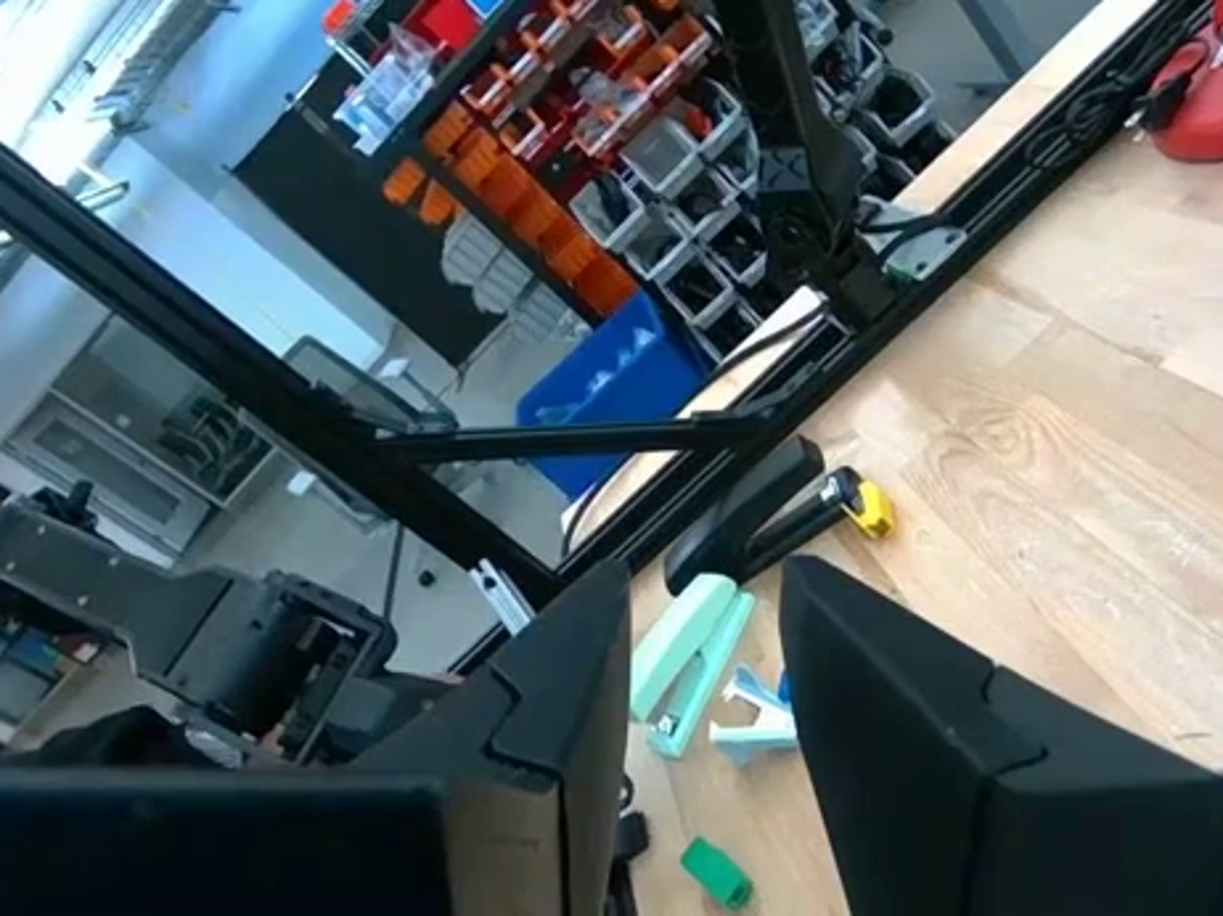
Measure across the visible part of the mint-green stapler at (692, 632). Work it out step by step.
True span ≈ 10.7 cm
Edges: (649, 724), (720, 576)
Span in pixels = √((720 − 649)² + (724 − 576)²) = 164 px
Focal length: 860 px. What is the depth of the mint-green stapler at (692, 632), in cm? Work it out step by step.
Depth = focal length × true span / span in pixels = 860 × 10.7 / 164 = 56.1 cm
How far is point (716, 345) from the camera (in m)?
2.485
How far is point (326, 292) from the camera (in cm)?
507.9
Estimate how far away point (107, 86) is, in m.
4.649
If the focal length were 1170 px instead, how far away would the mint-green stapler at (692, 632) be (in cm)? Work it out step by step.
Depth = focal length × true span / span in pixels = 1170 × 10.7 / 164 = 76.3 cm
